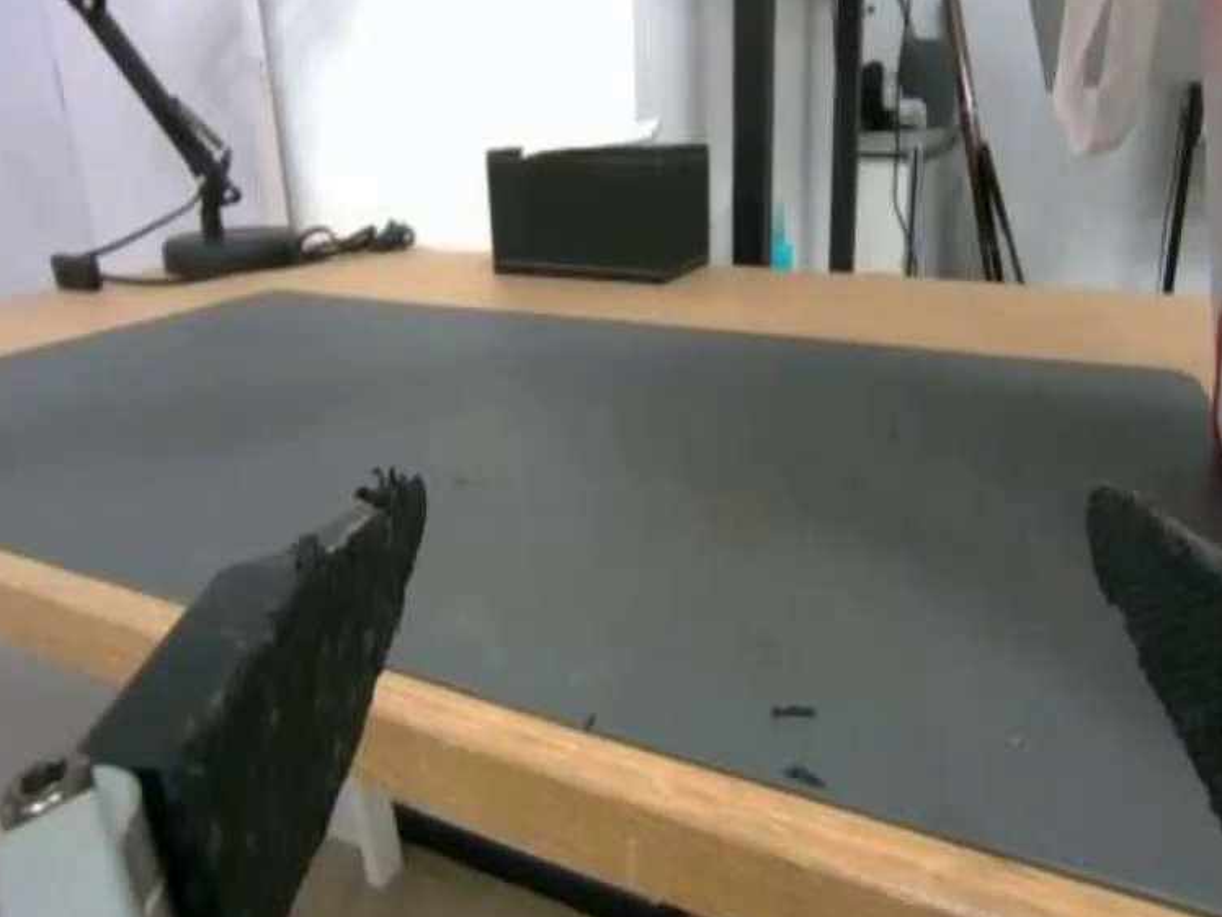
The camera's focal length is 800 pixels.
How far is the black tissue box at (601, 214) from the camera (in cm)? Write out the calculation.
Physical size ≈ 22.4 cm
Edge pixels: (491, 217), (707, 212)
Size in pixels = sqrt((707 - 491)^2 + (217 - 212)^2) = 216 px
Distance from the camera = focal length * physical size / size in pixels = 800 * 22.4 / 216 = 83.0 cm
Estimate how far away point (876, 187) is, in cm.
190.1
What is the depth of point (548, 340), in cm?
60.7
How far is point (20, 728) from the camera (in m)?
1.09
